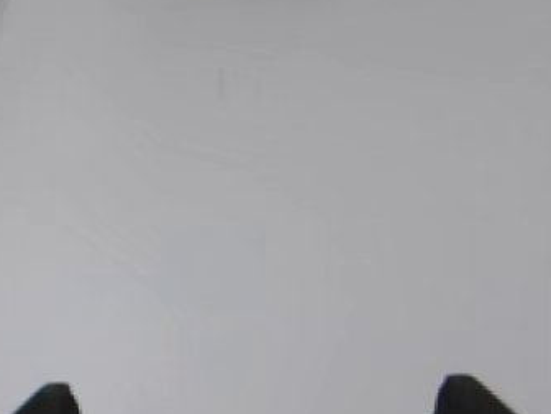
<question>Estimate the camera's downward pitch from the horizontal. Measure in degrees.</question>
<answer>57</answer>
